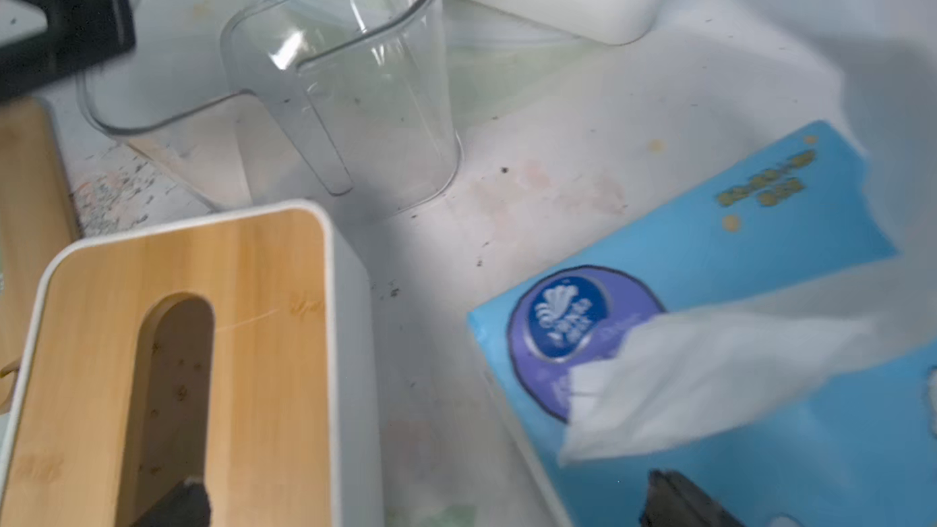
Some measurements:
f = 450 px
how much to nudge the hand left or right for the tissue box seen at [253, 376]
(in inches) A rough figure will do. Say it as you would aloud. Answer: Left two inches.
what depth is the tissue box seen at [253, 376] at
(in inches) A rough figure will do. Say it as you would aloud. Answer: Six inches.
